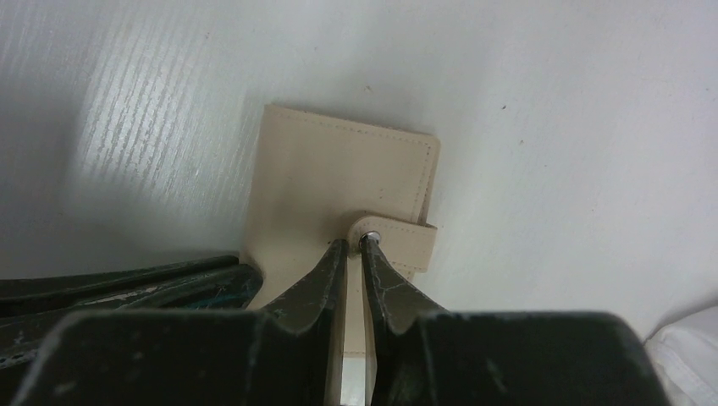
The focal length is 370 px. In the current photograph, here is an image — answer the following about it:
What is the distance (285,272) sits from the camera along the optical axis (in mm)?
155

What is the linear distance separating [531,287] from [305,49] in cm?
17.4

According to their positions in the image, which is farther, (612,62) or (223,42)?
(612,62)

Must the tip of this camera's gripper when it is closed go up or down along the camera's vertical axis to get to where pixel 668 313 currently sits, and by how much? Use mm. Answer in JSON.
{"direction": "down", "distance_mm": 57}

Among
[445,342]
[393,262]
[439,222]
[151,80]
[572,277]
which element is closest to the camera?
[445,342]

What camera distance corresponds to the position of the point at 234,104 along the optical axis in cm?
14.4

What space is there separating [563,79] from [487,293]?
0.387 feet

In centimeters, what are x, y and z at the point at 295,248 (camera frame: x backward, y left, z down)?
(-15.3, 2.6, 1.8)

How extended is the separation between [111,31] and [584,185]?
23.1 cm

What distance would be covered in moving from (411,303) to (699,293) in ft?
0.927

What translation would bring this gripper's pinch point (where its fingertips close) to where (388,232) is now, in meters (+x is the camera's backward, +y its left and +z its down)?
(-0.006, -0.015, -0.005)

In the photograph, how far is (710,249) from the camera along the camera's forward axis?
243 millimetres

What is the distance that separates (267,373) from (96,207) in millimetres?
131

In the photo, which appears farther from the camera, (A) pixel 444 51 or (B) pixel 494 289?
(B) pixel 494 289

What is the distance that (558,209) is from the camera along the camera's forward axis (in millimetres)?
201

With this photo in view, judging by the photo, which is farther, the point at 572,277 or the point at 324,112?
the point at 572,277

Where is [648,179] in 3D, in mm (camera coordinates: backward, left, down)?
(-214, -173, -15)

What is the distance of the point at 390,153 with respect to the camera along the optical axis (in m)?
0.151

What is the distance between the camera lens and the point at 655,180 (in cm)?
21.6

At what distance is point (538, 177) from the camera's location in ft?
0.631

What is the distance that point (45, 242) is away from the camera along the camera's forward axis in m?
0.136

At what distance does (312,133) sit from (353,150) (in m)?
0.018

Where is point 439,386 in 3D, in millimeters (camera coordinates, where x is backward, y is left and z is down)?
(-36, -8, 18)

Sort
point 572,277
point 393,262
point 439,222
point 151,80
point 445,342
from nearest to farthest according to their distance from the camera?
1. point 445,342
2. point 151,80
3. point 393,262
4. point 439,222
5. point 572,277

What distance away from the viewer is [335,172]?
0.487ft

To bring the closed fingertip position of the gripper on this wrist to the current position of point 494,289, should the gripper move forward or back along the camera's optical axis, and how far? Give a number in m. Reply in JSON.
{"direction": "forward", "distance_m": 0.051}

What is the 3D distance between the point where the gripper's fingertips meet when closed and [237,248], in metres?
0.050
